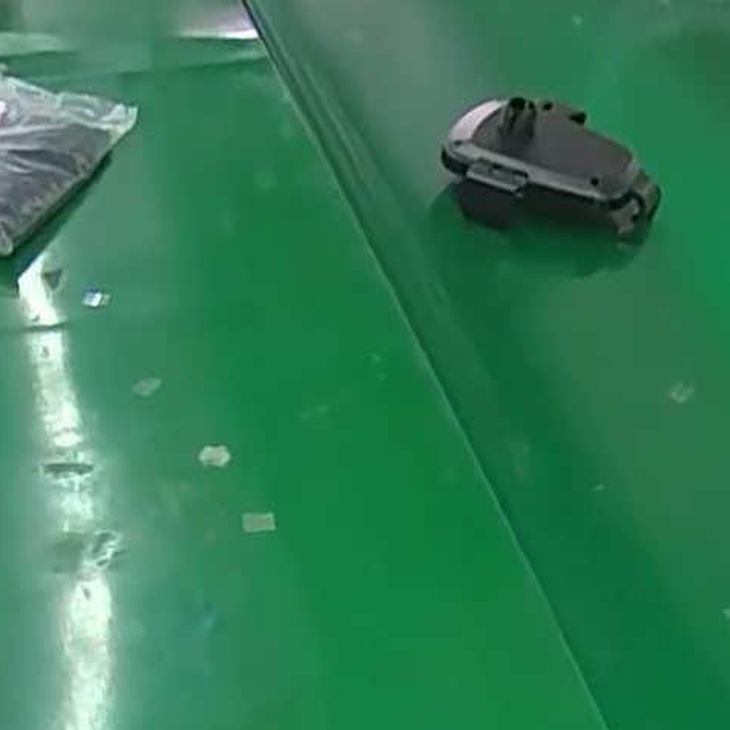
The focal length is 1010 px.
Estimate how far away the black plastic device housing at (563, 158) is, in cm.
56.3
